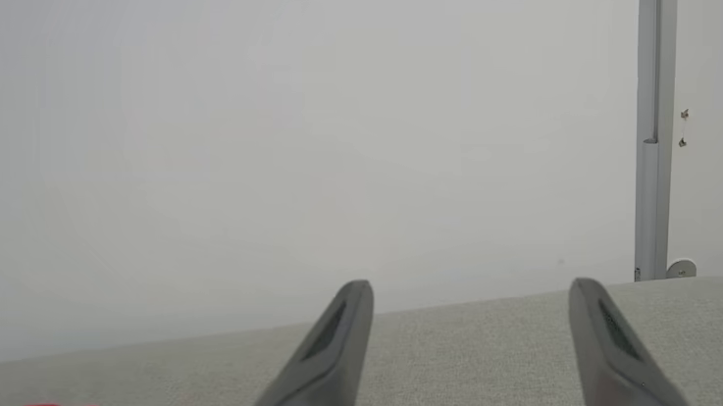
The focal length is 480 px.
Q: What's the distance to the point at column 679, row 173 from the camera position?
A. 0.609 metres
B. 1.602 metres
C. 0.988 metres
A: A.
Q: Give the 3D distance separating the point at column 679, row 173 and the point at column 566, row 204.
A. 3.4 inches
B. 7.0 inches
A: B.
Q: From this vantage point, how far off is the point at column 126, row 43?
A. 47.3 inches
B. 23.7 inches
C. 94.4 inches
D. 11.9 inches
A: B.
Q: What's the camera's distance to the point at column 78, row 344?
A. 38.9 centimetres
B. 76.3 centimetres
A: B.
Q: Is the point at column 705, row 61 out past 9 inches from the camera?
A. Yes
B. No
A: A.
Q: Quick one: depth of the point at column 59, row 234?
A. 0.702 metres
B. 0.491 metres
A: A.
